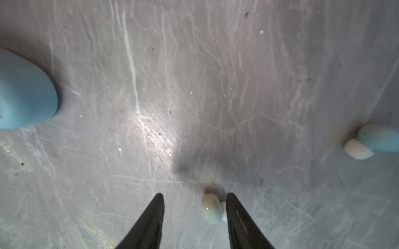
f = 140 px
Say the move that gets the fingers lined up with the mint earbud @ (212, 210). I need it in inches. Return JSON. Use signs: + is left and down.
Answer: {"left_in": -0.6, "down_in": 0.6}
